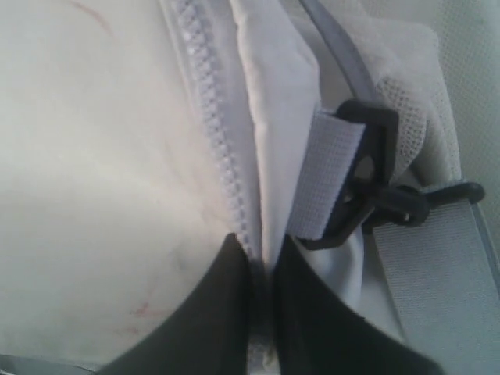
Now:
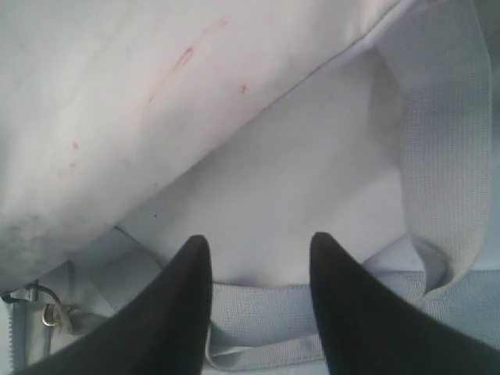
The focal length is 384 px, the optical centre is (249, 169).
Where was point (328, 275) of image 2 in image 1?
on the gripper
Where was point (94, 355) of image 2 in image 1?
on the gripper
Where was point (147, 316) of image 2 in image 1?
on the gripper
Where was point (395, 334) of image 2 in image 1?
on the gripper
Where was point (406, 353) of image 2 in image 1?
on the gripper
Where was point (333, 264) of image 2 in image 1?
on the gripper
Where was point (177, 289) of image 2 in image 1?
on the gripper
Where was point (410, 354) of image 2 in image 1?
on the gripper
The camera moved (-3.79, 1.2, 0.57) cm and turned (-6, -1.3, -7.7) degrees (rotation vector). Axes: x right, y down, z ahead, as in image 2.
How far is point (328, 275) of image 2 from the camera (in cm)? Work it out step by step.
Same point in image 1: it moves with the camera, so can't triangulate
Depth by eye ≈ 9.4 cm
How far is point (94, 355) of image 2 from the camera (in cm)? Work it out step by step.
Same point in image 1: it moves with the camera, so can't triangulate
Depth by eye ≈ 6.4 cm
